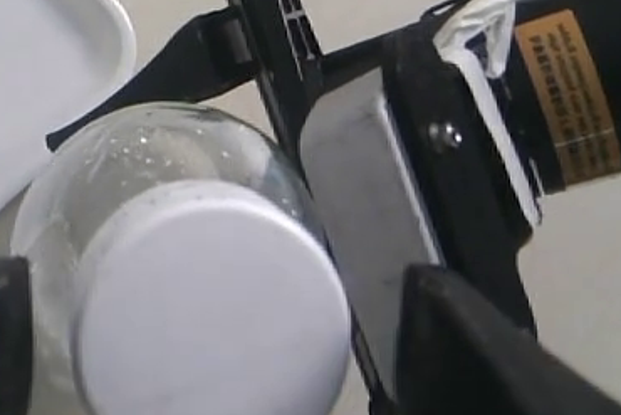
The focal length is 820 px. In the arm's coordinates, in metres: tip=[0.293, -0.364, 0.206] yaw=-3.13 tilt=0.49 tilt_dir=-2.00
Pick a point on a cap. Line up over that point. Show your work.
Cap: pixel (210, 333)
Going straight down, the gripper lands at: (227, 323)
Gap right in the picture ≈ -0.003 m
Gap up in the picture ≈ -0.001 m
Picture right, in the arm's axes = (cos(yaw), sin(yaw)) = (cos(-3.13), sin(-3.13)) = (-1.000, -0.012)
Picture up, in the arm's axes = (-sin(yaw), cos(yaw)) = (0.012, -1.000)
Move = gap right * picture right + gap up * picture up = -0.003 * (-1.000, -0.012) + (-0.001) * (0.012, -1.000) = (0.003, 0.001) m
Goal = tip + move = (0.293, -0.364) + (0.003, 0.001) = (0.296, -0.363) m
Distance to move = sqrt(0.003^2 + 0.001^2) = 0.003 m
Lined up already (within 0.02 m)? 0.003 < 0.02, so yes
